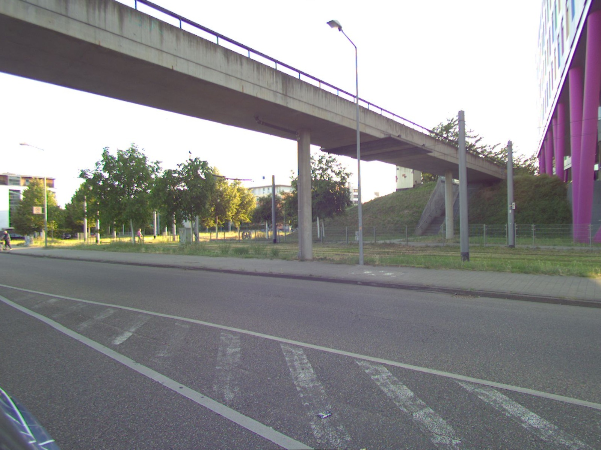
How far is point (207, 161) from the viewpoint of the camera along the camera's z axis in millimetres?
24017

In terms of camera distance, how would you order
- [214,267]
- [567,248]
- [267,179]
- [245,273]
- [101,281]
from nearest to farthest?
1. [101,281]
2. [245,273]
3. [214,267]
4. [567,248]
5. [267,179]

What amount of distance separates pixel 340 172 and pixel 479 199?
566 inches

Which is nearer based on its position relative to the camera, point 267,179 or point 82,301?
point 82,301

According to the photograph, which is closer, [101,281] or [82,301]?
[82,301]

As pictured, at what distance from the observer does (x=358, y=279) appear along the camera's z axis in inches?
432

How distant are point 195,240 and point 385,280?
68.8 ft

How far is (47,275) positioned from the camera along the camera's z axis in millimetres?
13620

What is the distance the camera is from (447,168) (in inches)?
1167

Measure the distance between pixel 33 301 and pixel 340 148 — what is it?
54.1ft

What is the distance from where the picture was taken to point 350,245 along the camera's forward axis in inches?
1134

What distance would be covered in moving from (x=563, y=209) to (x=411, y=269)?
25266 millimetres

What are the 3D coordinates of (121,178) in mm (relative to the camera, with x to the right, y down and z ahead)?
(-13356, -3358, 28423)

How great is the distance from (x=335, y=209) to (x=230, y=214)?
26.1 metres

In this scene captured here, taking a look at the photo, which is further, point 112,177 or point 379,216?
point 379,216

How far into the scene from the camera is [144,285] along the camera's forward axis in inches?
418

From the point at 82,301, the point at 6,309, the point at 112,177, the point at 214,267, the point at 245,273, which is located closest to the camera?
the point at 6,309

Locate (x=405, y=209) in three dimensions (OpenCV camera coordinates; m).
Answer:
(11.77, -1.68, 41.56)

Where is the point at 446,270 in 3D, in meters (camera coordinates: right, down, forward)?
(4.76, 1.45, 12.03)

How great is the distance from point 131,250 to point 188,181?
6.46 metres

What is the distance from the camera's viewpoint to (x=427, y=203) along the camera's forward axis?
4052 cm

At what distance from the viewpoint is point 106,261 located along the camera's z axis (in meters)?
18.9

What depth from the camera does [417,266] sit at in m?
13.1
